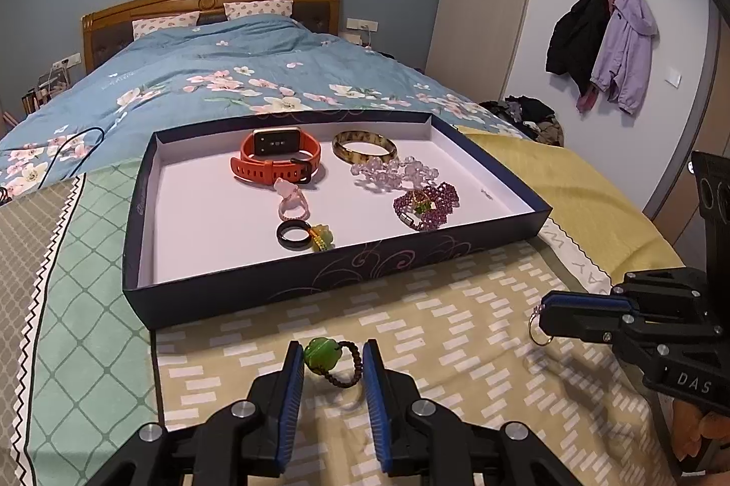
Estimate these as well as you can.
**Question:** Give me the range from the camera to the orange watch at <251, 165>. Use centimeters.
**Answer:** approximately 21.6 centimeters

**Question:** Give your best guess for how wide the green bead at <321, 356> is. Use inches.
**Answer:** approximately 0.6 inches

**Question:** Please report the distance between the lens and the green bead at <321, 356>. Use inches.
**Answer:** approximately 4.7 inches

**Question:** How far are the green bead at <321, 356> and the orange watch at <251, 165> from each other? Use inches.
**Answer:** approximately 6.2 inches

